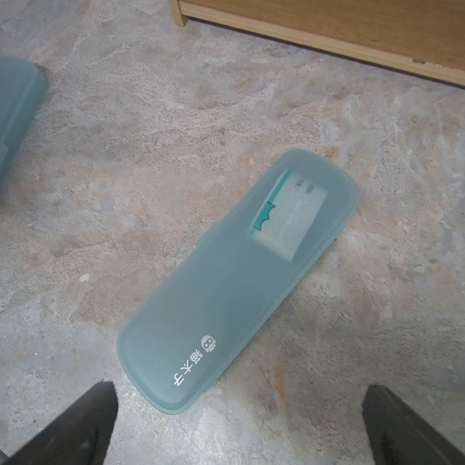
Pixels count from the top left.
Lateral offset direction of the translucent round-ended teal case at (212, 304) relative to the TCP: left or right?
For the translucent round-ended teal case at (212, 304), it's left.

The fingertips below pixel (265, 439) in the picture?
No.

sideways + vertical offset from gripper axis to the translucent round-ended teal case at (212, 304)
In the gripper's frame, pointing the fingers straight at the translucent round-ended teal case at (212, 304) calls for a shift of 2.2 centimetres to the left and 3.6 centimetres down.

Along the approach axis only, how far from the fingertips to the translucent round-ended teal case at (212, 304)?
Approx. 9.0 centimetres.

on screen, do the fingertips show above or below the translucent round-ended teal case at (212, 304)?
The fingertips appear below the translucent round-ended teal case at (212, 304) in the 2D image.

